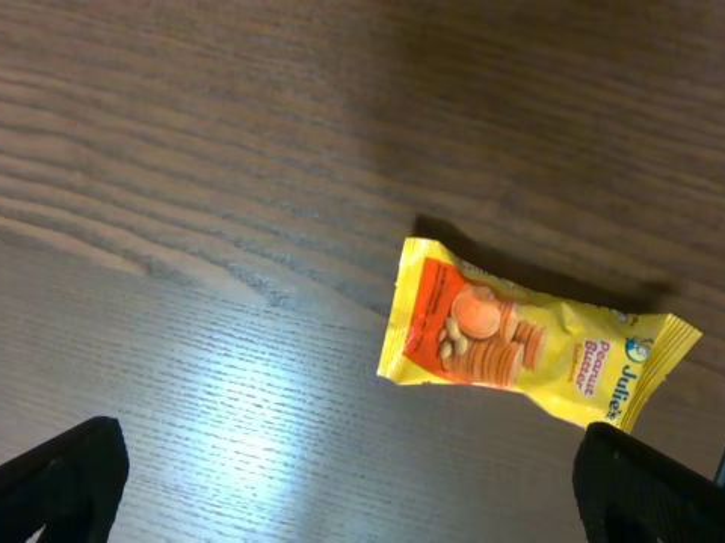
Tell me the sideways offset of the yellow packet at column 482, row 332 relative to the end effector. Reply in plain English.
Taken left-right from the claw, the yellow packet is located 56 mm right.

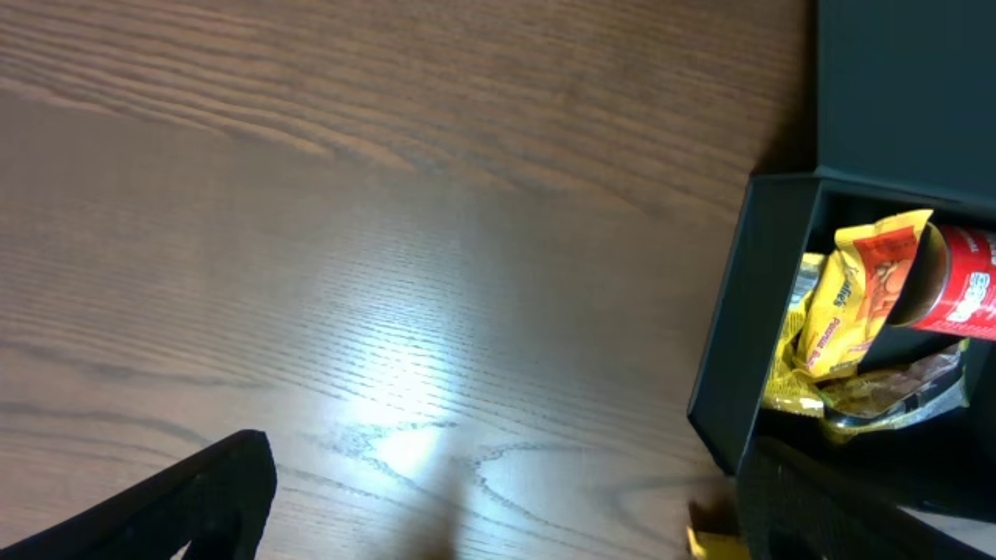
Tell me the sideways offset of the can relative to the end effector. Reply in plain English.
Taken left-right from the claw, the can is located 253 mm right.

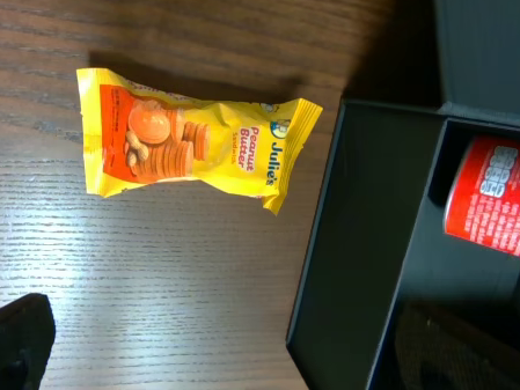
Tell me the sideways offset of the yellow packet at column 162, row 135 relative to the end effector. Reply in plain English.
Taken left-right from the claw, the yellow packet is located 28 mm left.

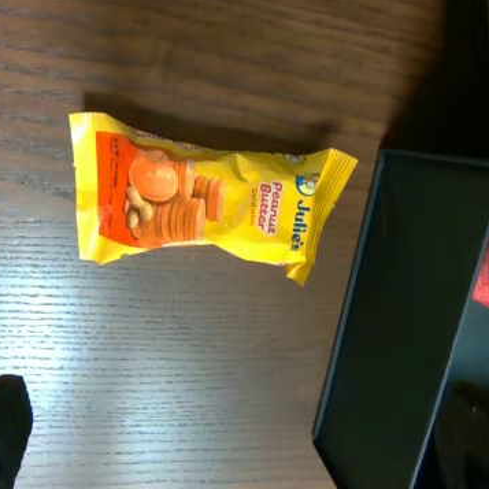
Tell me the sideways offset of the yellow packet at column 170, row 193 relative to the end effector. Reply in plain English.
Taken left-right from the claw, the yellow packet is located 24 mm left.

